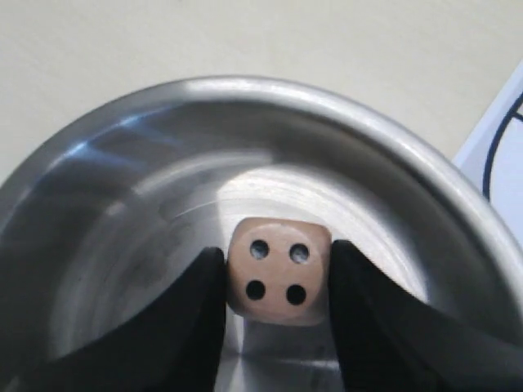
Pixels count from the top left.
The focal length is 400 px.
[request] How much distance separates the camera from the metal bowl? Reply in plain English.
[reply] The camera is 16.1cm from the metal bowl.
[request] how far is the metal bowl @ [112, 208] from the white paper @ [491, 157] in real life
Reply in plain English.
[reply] About 14.6cm, straight-line.
